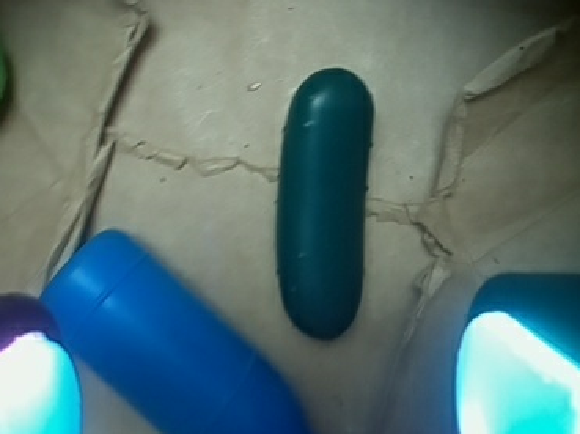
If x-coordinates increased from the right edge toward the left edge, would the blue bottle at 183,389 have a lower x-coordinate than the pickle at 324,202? no
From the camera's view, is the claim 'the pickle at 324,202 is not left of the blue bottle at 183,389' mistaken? no
